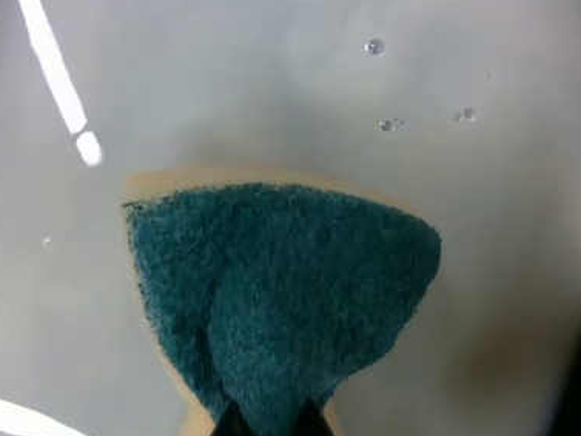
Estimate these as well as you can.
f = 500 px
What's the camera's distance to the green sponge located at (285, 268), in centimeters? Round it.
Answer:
Around 10 centimeters.
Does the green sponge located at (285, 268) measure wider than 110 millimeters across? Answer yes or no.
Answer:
No.
